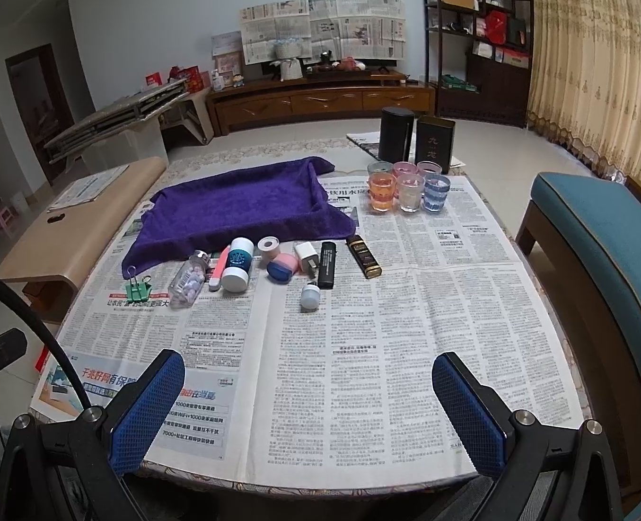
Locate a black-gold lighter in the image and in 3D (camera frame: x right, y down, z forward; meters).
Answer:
[364, 256], at (0.060, -0.006, 0.401)

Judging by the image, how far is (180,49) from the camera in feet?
6.28

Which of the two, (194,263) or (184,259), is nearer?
(194,263)

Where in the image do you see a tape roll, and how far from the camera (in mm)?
(267, 245), 409 mm

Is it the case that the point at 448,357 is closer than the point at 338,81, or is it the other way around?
the point at 448,357

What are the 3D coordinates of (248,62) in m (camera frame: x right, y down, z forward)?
(-0.556, -1.581, 1.882)

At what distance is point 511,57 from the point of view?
1.68m

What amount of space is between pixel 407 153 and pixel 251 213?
1.197 feet

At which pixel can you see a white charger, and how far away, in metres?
(304, 253), 0.388 metres

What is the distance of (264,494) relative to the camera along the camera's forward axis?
0.20 metres

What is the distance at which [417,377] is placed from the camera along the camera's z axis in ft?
0.90

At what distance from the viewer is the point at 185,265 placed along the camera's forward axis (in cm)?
38.1

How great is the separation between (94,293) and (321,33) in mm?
2313

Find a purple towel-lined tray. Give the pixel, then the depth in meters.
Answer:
[237, 207], 0.524 meters

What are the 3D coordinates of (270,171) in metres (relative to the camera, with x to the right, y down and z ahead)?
(-0.103, -0.186, 0.579)

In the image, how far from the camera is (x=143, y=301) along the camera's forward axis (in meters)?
0.38

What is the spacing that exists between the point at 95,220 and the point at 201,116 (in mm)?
1865

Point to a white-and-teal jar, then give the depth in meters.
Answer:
(238, 264), 0.374 meters

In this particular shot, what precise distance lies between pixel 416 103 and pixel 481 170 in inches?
36.36

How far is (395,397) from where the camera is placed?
0.26 metres

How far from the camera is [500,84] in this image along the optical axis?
1883 mm

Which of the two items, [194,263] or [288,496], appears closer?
[288,496]

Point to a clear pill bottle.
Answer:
[190, 279]
